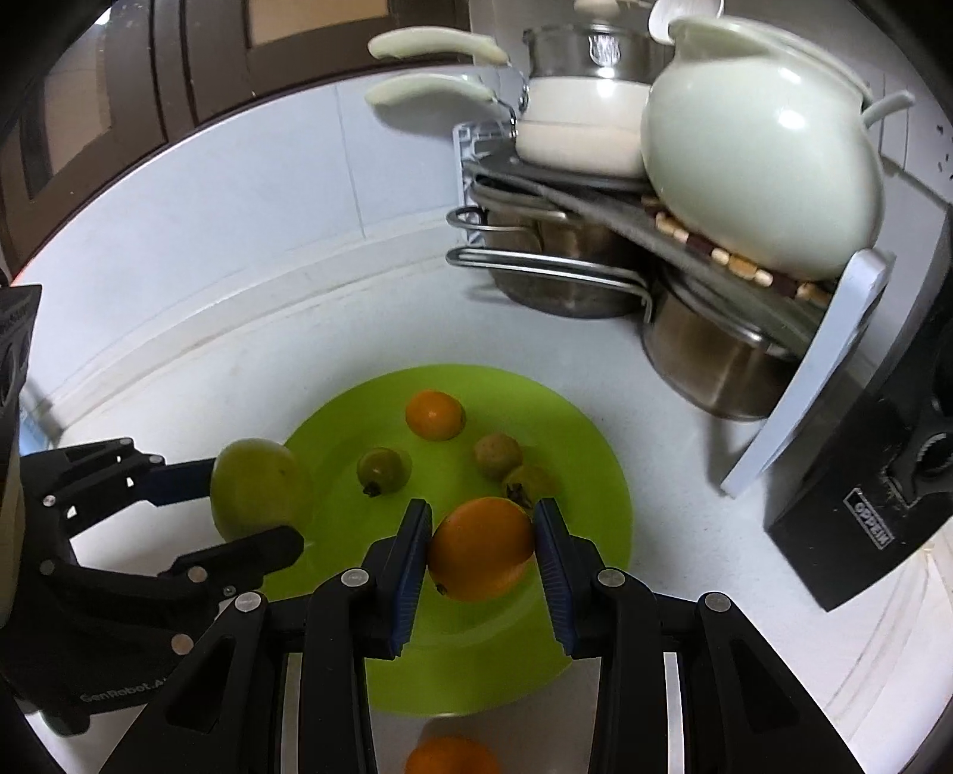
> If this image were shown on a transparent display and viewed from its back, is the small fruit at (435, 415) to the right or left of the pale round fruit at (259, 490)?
left
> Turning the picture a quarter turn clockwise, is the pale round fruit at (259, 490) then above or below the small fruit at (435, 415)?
above
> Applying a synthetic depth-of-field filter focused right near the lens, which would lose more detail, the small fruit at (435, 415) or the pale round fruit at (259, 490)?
the small fruit
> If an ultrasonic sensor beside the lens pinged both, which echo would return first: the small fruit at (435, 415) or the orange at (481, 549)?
the orange
